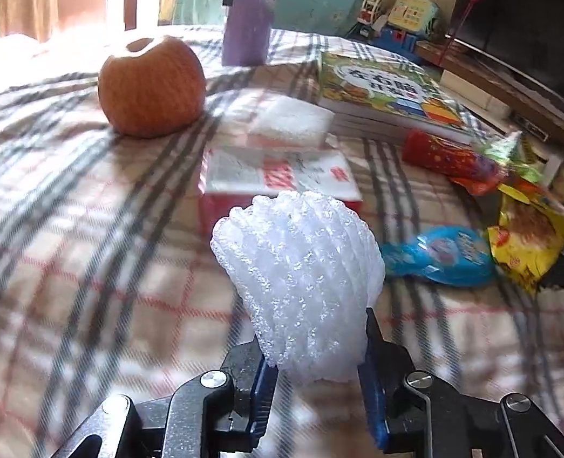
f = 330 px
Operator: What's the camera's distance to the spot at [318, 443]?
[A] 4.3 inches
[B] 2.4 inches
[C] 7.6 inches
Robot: [A] 4.3 inches
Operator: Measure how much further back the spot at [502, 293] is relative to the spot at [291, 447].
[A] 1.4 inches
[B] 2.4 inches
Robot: [B] 2.4 inches
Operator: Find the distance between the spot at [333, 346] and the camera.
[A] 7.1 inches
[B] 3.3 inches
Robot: [B] 3.3 inches
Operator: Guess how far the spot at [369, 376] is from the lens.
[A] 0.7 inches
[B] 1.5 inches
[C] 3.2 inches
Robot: [C] 3.2 inches
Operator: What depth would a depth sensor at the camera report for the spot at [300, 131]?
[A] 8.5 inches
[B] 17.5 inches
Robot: [A] 8.5 inches
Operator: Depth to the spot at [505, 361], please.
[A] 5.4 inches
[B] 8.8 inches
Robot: [A] 5.4 inches
